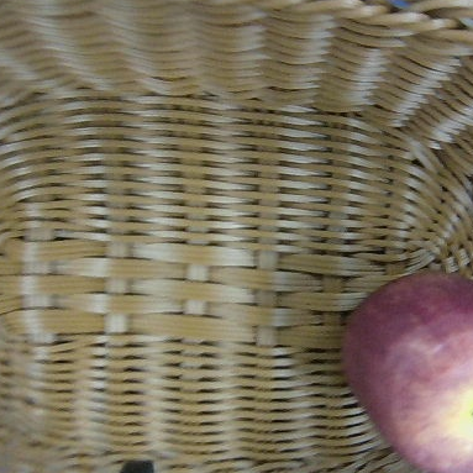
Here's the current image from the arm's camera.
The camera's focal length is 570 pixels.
Swinging the camera to the right, is the red apple at column 450, row 371 lost from view later or earlier than the middle of the current shot? Answer in JSON.
=> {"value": "later"}
For a person standing where the camera is and facing the same way, which hand, right or left, is nearer to the red apple at column 450, row 371? Answer in JSON.
=> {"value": "right"}
